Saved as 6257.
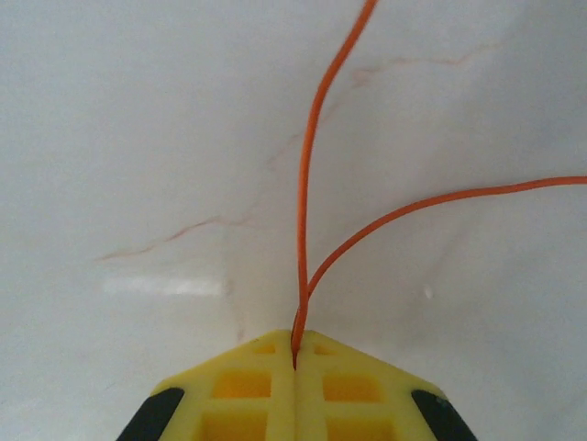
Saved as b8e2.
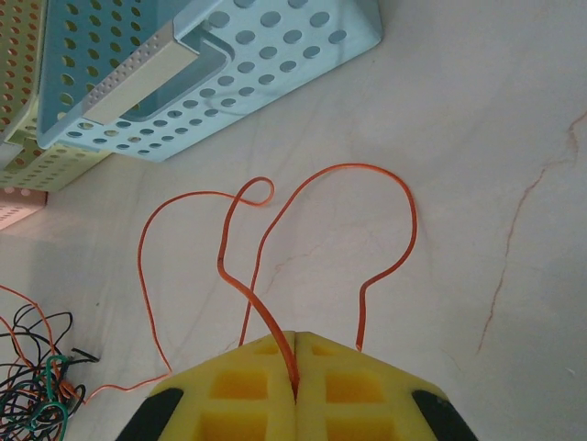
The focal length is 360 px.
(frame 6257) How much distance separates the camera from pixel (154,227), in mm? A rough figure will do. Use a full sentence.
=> Pixel (154,227) is at a depth of 95 mm.
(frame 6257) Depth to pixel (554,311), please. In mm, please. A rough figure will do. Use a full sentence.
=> Along the camera's viewing axis, pixel (554,311) is 95 mm out.
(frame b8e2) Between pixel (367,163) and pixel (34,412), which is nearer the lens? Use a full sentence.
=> Of the two, pixel (34,412) and pixel (367,163), the one nearest the camera is pixel (367,163).
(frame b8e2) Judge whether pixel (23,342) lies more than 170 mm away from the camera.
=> Yes.
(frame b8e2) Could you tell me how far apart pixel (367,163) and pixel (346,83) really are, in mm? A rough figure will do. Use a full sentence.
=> Going straight from pixel (367,163) to pixel (346,83) covers 46 mm.
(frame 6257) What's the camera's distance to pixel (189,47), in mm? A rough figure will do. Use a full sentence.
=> The image puts pixel (189,47) at a depth of 82 mm.
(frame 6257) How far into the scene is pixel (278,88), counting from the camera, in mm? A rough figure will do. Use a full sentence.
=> The image puts pixel (278,88) at a depth of 83 mm.
